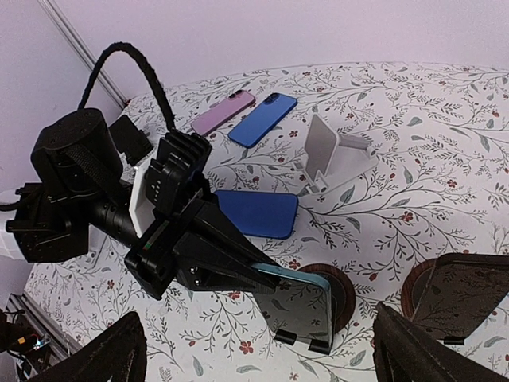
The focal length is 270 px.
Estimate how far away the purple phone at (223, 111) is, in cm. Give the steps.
Actual size ~ 14.6 cm
Opposite edges: (195, 130), (250, 93)
Size in pixels = sqrt((250 - 195)**2 + (130 - 93)**2) = 66 px
Distance = focal length * actual size / size in pixels = 270 * 14.6 / 66 = 59.7 cm
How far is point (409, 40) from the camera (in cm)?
44.8
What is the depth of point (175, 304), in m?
0.359
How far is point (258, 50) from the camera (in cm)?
59.4
